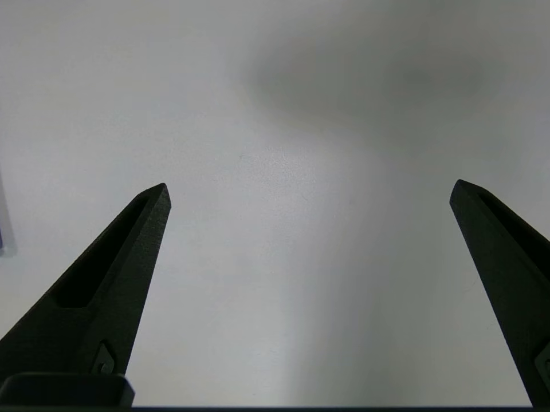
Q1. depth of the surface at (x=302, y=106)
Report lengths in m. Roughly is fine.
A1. 0.21 metres

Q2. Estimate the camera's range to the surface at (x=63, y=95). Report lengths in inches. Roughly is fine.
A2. 9 inches

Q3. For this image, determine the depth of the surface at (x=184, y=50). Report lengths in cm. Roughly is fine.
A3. 21 centimetres

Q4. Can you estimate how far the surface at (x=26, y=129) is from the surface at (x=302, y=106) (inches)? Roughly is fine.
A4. 7 inches

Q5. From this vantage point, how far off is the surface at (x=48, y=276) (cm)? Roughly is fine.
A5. 27 centimetres

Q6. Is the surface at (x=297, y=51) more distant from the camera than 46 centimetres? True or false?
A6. False

